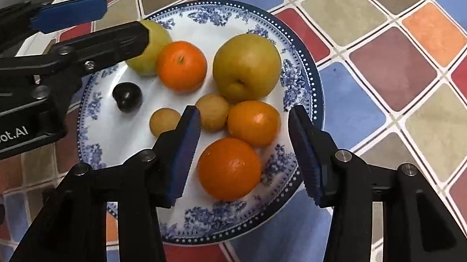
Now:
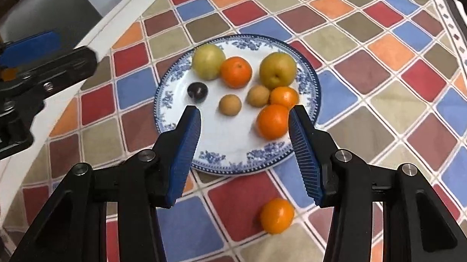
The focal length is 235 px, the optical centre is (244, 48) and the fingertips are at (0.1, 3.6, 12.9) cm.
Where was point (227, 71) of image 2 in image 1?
[164, 66]
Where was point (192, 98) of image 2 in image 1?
[118, 107]
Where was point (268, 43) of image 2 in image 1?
[241, 14]
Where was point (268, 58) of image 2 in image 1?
[226, 47]
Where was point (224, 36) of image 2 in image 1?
[181, 4]
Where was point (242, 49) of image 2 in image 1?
[201, 24]
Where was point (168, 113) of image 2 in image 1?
[92, 127]
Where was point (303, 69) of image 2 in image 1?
[296, 62]
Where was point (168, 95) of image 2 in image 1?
[96, 99]
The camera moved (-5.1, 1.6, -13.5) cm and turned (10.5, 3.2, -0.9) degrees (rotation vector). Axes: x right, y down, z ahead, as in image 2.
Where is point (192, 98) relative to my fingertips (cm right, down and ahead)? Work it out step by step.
In image 1: (118, 107)
Lens distortion: too large to triangulate
Depth ≈ 29.6 cm
Right of the camera ≈ -6.8 cm
Down from the camera ≈ 6.5 cm
From the fingertips = (right, down, depth) − fingertips = (-6.8, 6.5, 29.6) − (0.1, 3.6, 12.9) = (-6.9, 2.9, 16.7) cm
Between the fingers? no
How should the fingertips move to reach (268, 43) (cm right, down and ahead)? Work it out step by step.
In image 1: (241, 14)
Lens distortion: small
Corrected for the turn = (241, 14) rotated by (-10.5, -3.2, 0.9) degrees = (228, 57)
Parallax in x = 228 − 268 = -40 px
Pixels from centre = 228 − 244 = -16 px
Depth = (focal length × move right − pixels from centre × move ahead) / parallax = (235 × (-5.1) − (-16) × (-13.5)) / (-40) = (-1198.5 − 216) / (-40) = -1414.5 / (-40) = 35.4 cm
Right of the camera = (x − centre x) × depth / focal length = (268 − 244) × 35.4 / 235 = 3.6 cm
Down from the camera = (y − centre y) × depth / focal length = (43 − 48) × 35.4 / 235 = -0.8 cm
From the fingertips = (right, down, depth) − fingertips = (3.6, -0.8, 35.4) − (0.1, 3.6, 12.9) = (3.5, -4.4, 22.5) cm
Between the fingers? no
